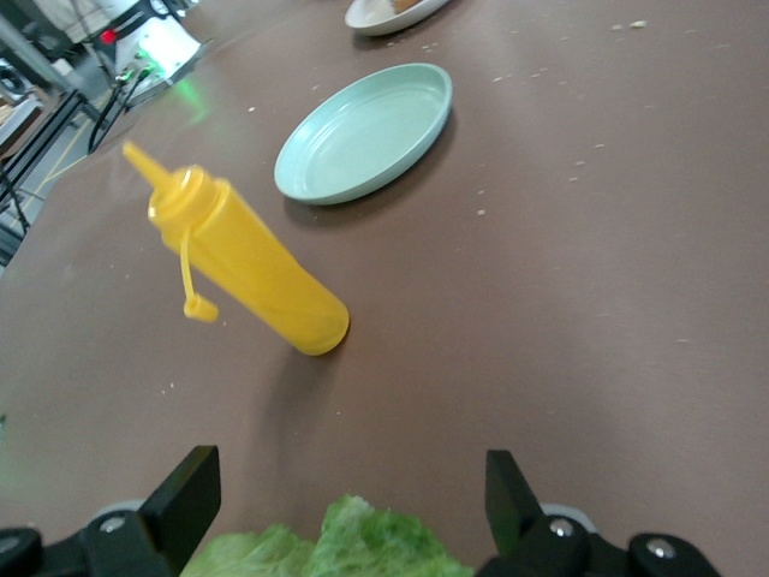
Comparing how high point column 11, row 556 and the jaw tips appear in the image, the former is lower.
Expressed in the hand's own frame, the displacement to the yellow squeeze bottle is 6.4 centimeters left, 6.3 centimeters up and 9.6 centimeters forward.
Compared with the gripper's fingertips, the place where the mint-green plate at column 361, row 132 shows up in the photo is higher.
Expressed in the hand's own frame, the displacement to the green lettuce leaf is 0.8 centimeters left, 7.7 centimeters down and 6.1 centimeters forward.
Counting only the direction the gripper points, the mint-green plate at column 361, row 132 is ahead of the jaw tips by 36.1 centimeters.
